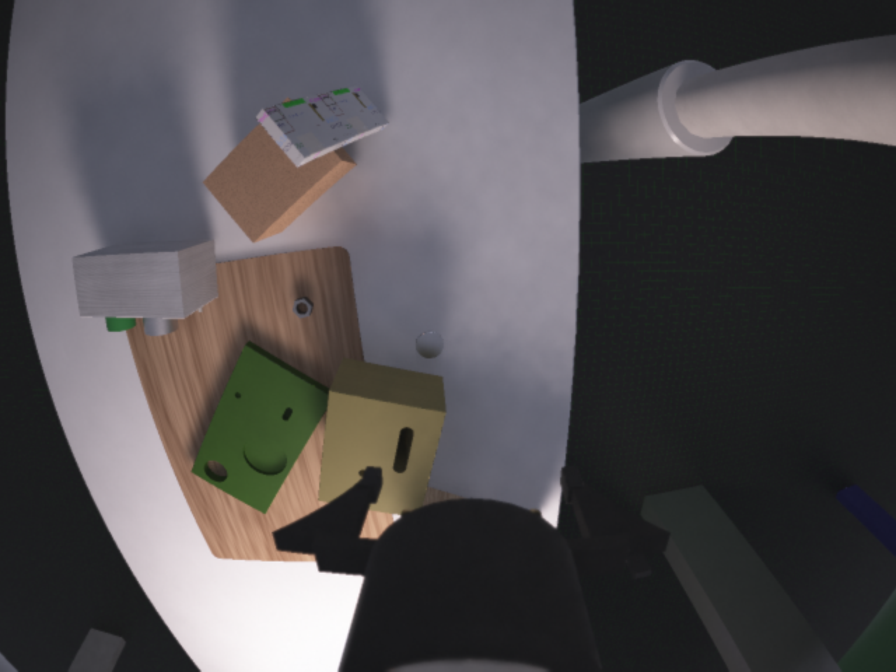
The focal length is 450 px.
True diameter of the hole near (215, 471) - 1.1 inches
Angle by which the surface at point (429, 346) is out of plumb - 90°
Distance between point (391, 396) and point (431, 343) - 2.8 inches
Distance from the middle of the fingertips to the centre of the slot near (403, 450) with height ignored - 4.2 inches
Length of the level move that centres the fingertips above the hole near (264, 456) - 9.3 inches
